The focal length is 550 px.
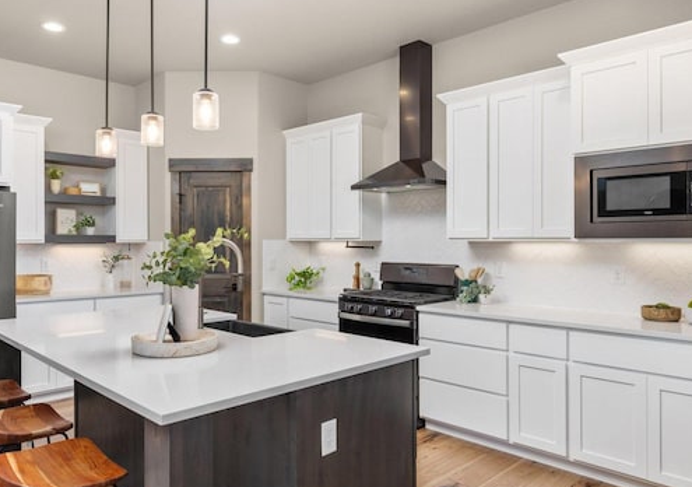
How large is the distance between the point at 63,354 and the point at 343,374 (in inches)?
43.9

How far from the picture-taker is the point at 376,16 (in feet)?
13.2

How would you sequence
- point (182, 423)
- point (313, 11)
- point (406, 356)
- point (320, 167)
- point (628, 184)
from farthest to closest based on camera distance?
point (320, 167) > point (313, 11) > point (628, 184) > point (406, 356) > point (182, 423)

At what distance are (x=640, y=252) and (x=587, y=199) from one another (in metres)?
0.52

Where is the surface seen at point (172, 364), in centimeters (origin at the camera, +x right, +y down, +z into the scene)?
(-65, 45, 200)

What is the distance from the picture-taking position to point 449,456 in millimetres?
3448

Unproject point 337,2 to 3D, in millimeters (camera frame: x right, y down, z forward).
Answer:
(-63, -1617, 3772)

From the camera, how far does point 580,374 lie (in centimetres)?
313

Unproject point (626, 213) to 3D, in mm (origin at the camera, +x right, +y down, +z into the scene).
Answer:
(1553, -164, 3194)

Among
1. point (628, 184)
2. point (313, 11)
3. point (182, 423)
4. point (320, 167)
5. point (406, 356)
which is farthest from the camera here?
point (320, 167)

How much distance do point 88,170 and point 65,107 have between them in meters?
0.61

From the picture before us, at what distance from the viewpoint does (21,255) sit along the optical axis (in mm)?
4695

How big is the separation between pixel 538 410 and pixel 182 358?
2.21 meters

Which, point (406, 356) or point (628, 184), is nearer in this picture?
point (406, 356)

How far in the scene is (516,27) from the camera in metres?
4.14

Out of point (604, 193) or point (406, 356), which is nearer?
point (406, 356)

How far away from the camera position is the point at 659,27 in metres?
3.50

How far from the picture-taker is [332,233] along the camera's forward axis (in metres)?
4.94

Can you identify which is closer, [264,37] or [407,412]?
[407,412]

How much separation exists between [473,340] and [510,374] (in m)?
0.31

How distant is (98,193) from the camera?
5101mm

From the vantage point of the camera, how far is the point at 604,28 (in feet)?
12.2

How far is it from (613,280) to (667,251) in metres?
0.36
